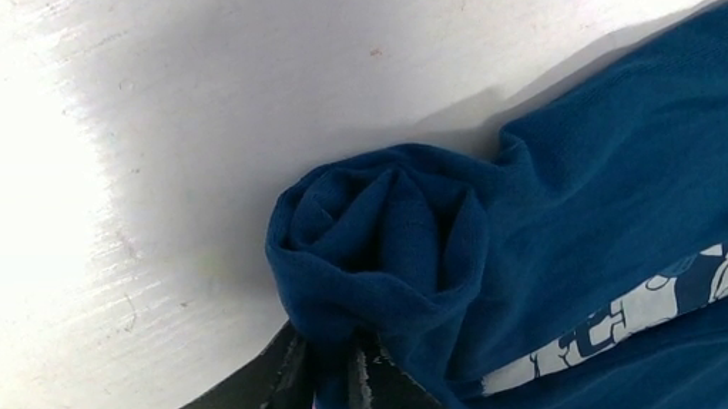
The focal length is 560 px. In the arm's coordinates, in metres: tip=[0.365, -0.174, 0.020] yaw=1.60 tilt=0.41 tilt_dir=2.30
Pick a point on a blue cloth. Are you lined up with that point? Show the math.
Blue cloth: at (473, 261)
Where the gripper would land: (322, 299)
Gap right in the image: about 0.034 m
Gap up in the image: about 0.021 m
Image right, in the arm's axes = (cos(yaw), sin(yaw)) = (cos(1.60), sin(1.60)) = (-0.029, 1.000)
Image up, in the arm's axes = (-sin(yaw), cos(yaw)) = (-1.000, -0.029)
Move = gap right * image right + gap up * image up = 0.034 * (-0.029, 1.000) + 0.021 * (-1.000, -0.029) = (-0.022, 0.033) m
Target = tip + move = (0.365, -0.174) + (-0.022, 0.033) = (0.343, -0.141) m
Length of the move = sqrt((-0.022)^2 + 0.033^2) = 0.040 m
Lined up (within 0.02 m)? 0.040 >= 0.02, so no
